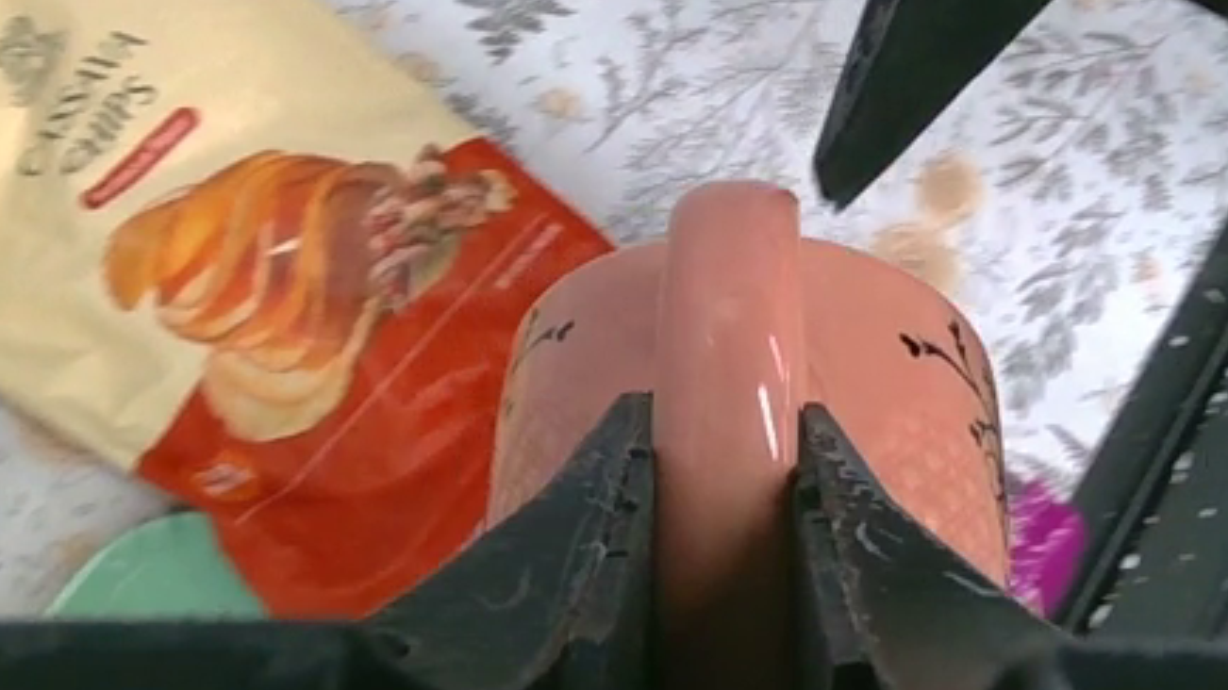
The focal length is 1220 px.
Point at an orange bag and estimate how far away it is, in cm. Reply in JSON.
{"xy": [137, 188], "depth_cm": 42.8}
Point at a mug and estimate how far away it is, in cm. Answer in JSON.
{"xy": [745, 320], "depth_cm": 12.3}
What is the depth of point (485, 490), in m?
0.438
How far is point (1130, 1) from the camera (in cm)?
57.1
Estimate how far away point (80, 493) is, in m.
0.430
